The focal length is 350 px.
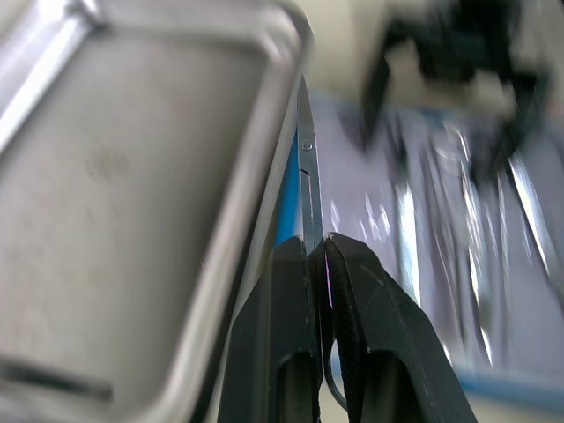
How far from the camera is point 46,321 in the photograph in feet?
0.58

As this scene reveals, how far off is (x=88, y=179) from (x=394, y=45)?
200 mm

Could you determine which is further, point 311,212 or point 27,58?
point 27,58

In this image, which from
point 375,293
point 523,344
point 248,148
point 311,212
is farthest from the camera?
point 248,148

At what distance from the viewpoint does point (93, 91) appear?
0.24m

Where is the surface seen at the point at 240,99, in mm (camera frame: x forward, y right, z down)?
(226, -28, -73)

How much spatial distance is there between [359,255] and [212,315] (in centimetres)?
10.7

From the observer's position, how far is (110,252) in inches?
7.50

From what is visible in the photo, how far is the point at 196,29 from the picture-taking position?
0.25 metres

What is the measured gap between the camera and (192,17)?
0.843ft

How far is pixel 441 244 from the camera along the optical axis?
0.18 meters

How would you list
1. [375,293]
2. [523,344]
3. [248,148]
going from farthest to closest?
[248,148]
[523,344]
[375,293]

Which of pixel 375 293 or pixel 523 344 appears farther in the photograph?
pixel 523 344

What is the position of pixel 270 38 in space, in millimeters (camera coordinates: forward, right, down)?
(236, -8, -118)

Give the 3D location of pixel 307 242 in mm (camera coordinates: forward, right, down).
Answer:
(97, 7, 9)

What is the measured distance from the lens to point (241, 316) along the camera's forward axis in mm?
67

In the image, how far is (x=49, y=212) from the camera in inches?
8.01

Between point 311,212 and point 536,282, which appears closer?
point 311,212

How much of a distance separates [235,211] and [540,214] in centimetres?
16.5

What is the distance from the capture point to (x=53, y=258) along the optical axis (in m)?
0.19

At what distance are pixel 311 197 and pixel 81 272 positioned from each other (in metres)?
0.15

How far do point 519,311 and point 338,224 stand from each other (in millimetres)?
96

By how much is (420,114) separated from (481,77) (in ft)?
0.16
